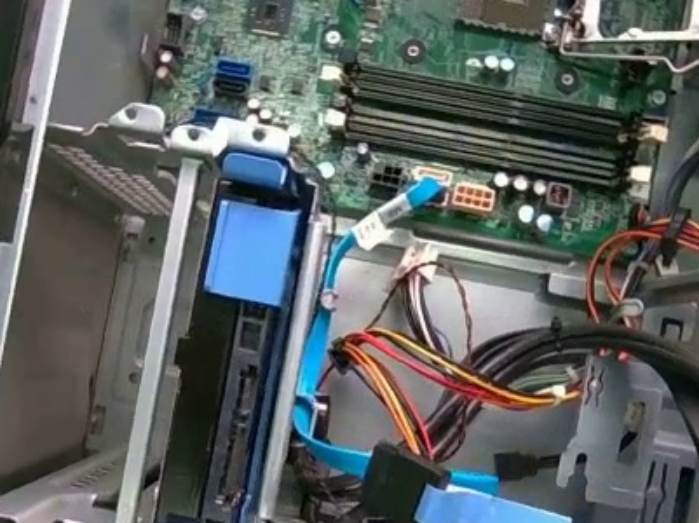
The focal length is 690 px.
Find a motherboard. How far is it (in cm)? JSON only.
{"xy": [393, 39], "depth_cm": 33.1}
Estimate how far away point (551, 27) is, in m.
0.328
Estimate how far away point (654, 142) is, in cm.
31.1
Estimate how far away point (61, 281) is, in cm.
27.5
